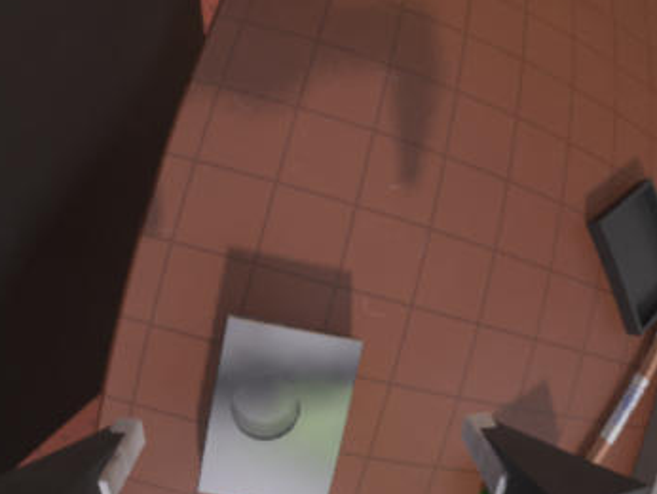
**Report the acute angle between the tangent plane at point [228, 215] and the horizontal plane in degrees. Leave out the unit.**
0

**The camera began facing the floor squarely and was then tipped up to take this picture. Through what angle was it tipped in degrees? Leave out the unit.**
12

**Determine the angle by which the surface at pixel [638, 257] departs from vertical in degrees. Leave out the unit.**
90

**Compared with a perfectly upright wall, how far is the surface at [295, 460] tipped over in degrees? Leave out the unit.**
90

